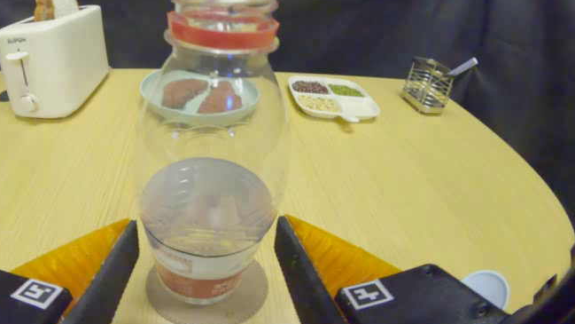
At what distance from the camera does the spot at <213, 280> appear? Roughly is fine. 13 centimetres
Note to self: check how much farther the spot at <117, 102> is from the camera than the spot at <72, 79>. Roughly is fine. 9 centimetres
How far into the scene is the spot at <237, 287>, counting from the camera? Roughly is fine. 21 centimetres
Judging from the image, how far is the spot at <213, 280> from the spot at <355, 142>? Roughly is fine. 33 centimetres
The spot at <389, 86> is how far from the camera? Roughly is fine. 67 centimetres
